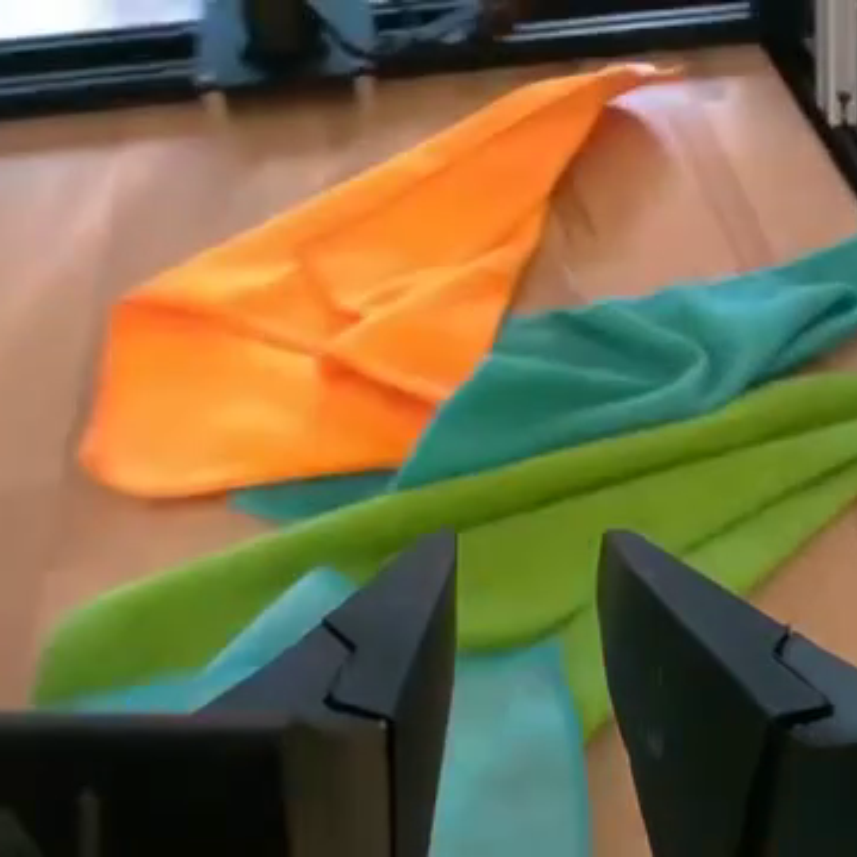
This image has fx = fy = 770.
aligned with the green towel at pixel (524, 515) within 5 cm?
no
